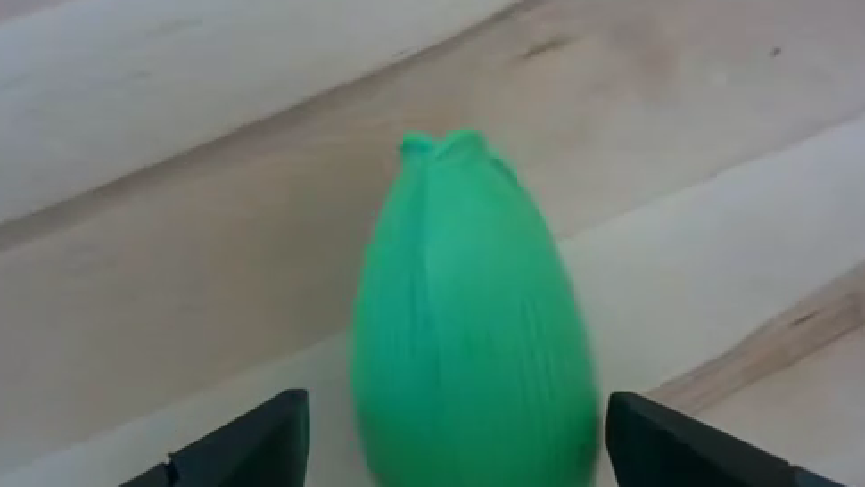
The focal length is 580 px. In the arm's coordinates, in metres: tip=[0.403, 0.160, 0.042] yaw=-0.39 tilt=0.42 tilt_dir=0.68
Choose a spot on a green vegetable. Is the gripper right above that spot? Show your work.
Green vegetable: pixel (477, 453)
Going straight down, the gripper lands at: (460, 414)
Error right in the image: about 0.003 m
Error up in the image: about -0.007 m
Image right, in the arm's axes = (cos(yaw), sin(yaw)) = (cos(-0.39), sin(-0.39)) = (0.925, -0.380)
Image up, in the arm's axes = (-sin(yaw), cos(yaw)) = (0.380, 0.925)
Move = error right * image right + error up * image up = 0.003 * (0.925, -0.380) + (-0.007) * (0.380, 0.925) = (0.000, -0.008) m
Goal = tip + move = (0.403, 0.160) + (0.000, -0.008) = (0.403, 0.152) m
Distance to move = sqrt(0.000^2 + (-0.008)^2) = 0.008 m
Lined up (within 0.02 m)? 0.008 < 0.02, so yes
